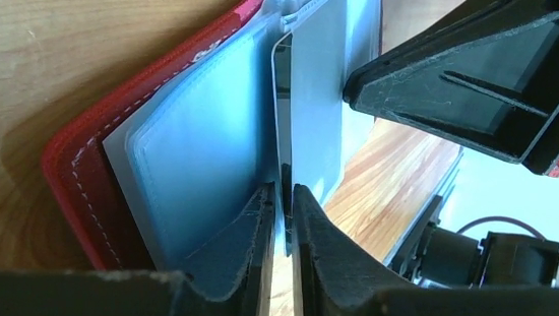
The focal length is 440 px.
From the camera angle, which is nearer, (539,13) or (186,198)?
(186,198)

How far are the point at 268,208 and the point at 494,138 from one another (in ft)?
0.389

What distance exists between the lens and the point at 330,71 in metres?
0.157

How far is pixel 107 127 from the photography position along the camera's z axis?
8.6 centimetres

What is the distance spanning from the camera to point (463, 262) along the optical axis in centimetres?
47.6

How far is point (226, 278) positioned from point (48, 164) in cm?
3.9

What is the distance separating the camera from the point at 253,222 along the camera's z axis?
10.6 centimetres

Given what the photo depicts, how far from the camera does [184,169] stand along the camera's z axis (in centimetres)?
10.4

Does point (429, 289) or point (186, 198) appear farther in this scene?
point (186, 198)

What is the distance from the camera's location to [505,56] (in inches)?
6.56

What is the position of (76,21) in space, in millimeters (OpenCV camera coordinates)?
(-37, -25, 79)

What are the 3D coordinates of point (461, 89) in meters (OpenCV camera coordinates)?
(0.072, -0.027, 0.172)

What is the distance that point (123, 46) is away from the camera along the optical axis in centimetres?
9.0

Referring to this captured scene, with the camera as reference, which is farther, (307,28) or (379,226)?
(379,226)

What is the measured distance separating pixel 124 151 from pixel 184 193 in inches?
0.87

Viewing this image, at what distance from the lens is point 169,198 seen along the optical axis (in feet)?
0.335

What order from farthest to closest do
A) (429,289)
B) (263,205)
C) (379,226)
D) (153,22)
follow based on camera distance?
(379,226)
(263,205)
(153,22)
(429,289)

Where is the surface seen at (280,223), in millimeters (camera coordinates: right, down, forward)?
(0, 21, 145)

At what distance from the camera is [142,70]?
9.5 centimetres

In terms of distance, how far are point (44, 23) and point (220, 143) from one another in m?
0.051

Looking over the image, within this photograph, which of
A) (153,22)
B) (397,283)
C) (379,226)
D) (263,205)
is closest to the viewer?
(397,283)

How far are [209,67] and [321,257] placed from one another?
0.050 m

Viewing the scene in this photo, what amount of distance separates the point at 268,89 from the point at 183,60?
0.036 metres
